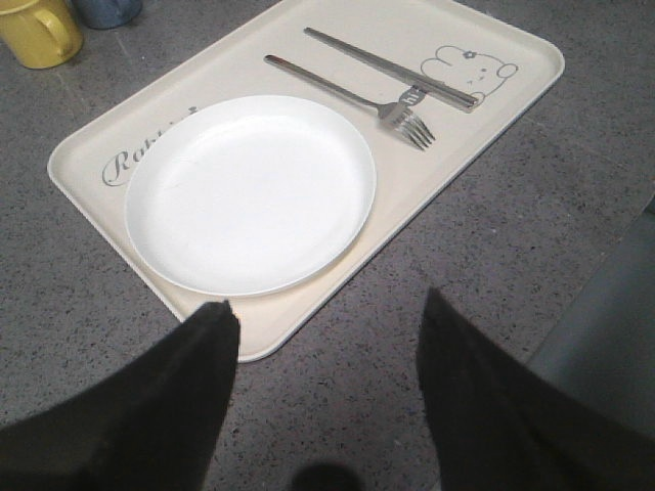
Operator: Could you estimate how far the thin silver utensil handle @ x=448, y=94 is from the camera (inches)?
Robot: I'd estimate 16.7 in.
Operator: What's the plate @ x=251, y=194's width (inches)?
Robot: That'd be about 7.1 in.
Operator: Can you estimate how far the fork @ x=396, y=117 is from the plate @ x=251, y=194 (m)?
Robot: I get 0.130 m.
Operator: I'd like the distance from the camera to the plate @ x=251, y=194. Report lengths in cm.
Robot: About 38.0 cm from the camera.
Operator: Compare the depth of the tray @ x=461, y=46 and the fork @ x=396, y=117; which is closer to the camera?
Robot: The fork is nearer the lens.
